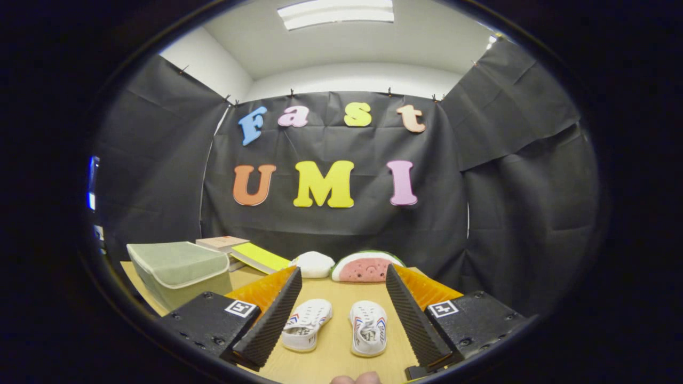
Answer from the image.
Input: How far is the watermelon-slice toy at pixel x=368, y=266 from me, looking through this camera?
Output: The camera is 23.1 in from the watermelon-slice toy at pixel x=368, y=266.
Input: Taking depth into account, what's the distance between the white cushion at pixel x=313, y=264 and the point at x=279, y=215?
Output: Approximately 18.8 in.
Input: how far between the point at x=369, y=87 and the watermelon-slice toy at pixel x=368, y=266
Output: Roughly 62.1 in in a straight line.
Input: distance from camera to the point at x=346, y=93?
Output: Roughly 45.7 in from the viewpoint.
Input: What's the depth of the point at x=314, y=69 in this frame?
Output: It's 57.9 in away.
Input: How far is the white cushion at pixel x=313, y=264 from where the picture was taken?
Output: Roughly 24.3 in.
Input: I want to know how far the point at x=310, y=314 is from the camera.
Output: That's 11.5 in.
Input: The point at x=392, y=93 — depth?
Output: About 45.2 in.
